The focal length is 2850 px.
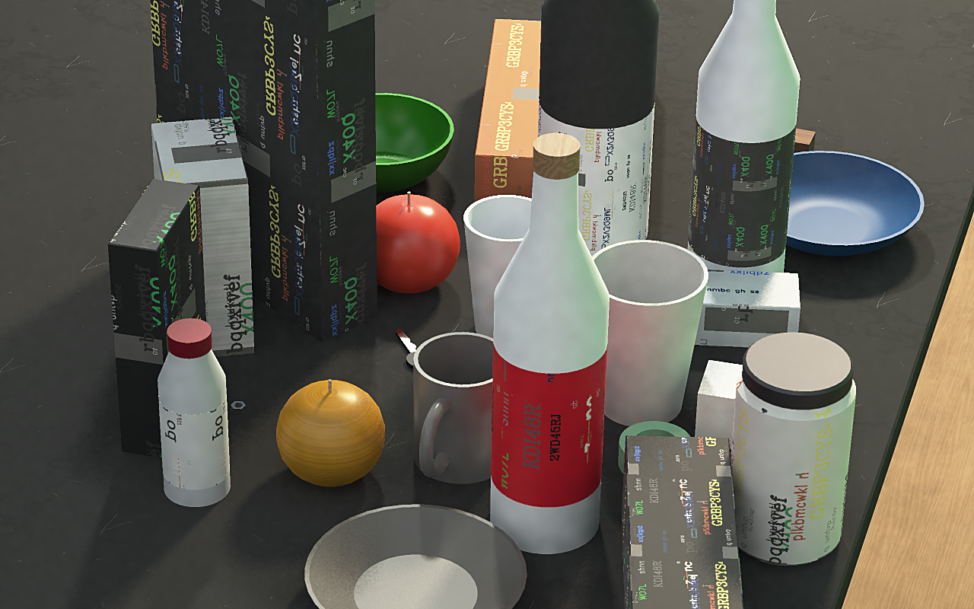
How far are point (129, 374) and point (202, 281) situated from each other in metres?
0.094

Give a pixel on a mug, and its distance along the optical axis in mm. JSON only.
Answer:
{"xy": [453, 407], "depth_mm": 1977}

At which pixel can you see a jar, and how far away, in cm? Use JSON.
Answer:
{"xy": [791, 447], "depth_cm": 187.8}

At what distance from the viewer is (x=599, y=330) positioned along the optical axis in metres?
1.866

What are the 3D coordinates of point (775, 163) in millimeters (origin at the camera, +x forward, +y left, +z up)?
(2139, -217, 106)

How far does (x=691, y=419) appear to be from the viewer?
2082 mm

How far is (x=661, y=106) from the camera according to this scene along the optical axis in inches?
97.39

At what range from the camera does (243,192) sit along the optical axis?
206.6 centimetres

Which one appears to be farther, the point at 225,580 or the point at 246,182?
the point at 246,182

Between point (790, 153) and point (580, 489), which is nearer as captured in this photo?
point (580, 489)

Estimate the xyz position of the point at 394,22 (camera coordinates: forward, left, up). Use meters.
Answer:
(2.598, 0.084, 0.257)

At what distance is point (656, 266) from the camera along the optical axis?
2.078 m

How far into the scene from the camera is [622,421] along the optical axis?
2074 millimetres

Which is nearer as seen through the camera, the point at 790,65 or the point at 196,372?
the point at 196,372

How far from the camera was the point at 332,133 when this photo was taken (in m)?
2.069

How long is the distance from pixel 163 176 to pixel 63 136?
379 mm

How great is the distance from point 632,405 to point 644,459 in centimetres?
13.9

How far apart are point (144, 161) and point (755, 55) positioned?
566mm

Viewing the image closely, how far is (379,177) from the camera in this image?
230.3 cm
